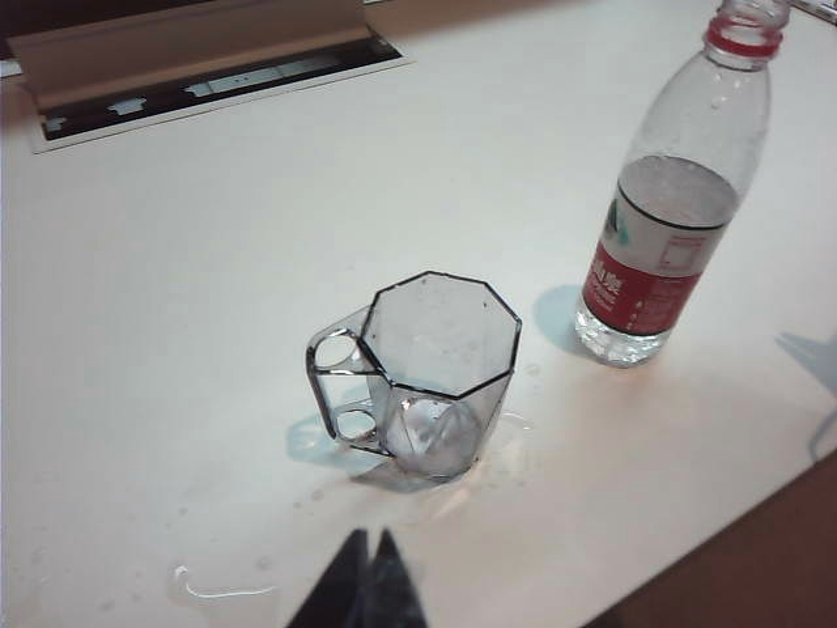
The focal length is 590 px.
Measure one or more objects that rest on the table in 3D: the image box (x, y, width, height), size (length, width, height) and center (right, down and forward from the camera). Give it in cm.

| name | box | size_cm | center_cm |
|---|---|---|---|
| clear plastic mug | [306, 272, 216, 208] | [13.8, 8.3, 10.2] | [-1.7, 3.1, 34.3] |

